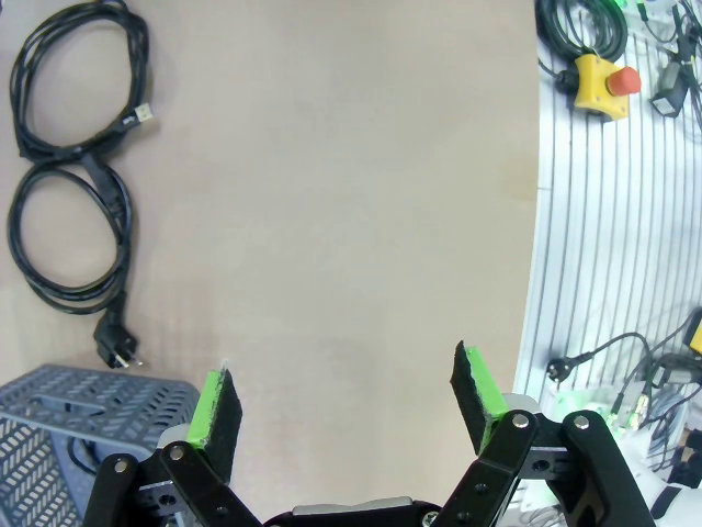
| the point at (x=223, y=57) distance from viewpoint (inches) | 11.6 |
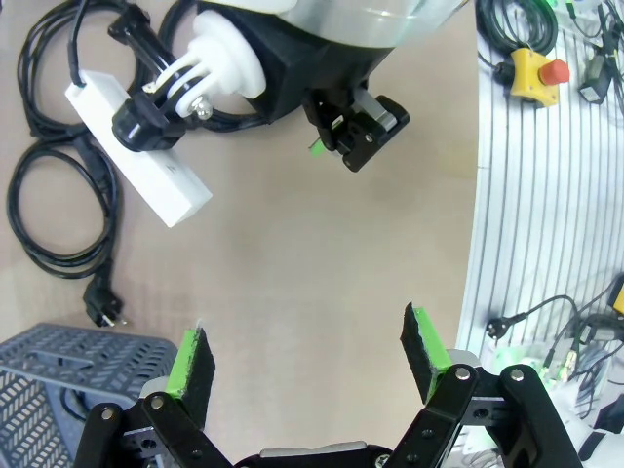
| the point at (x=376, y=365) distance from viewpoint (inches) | 14.2 |
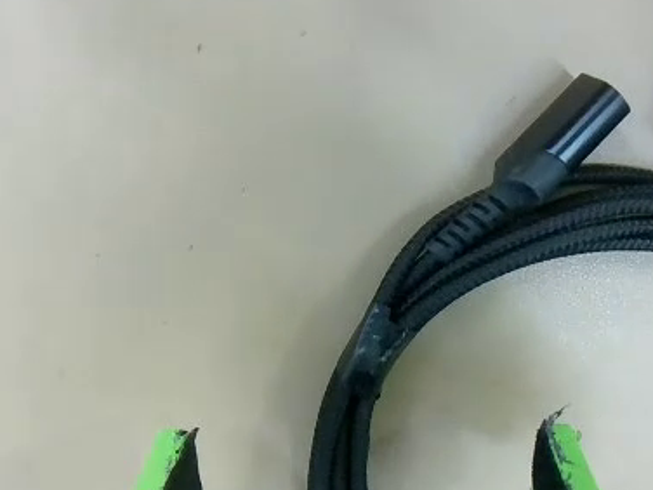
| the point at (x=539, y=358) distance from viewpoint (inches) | 6.2 |
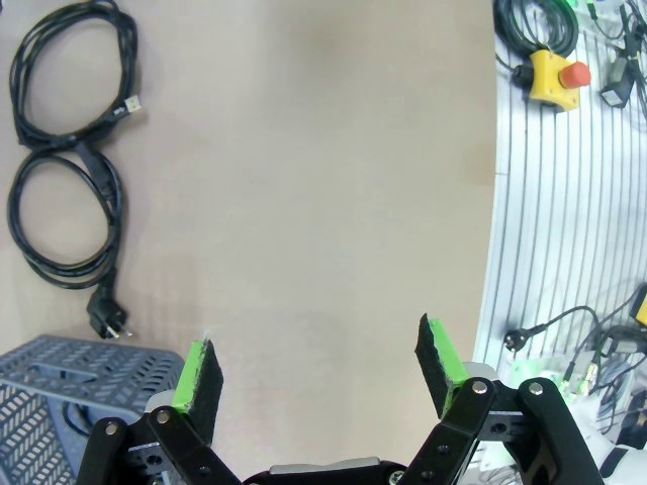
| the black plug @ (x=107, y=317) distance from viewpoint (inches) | 11.8 |
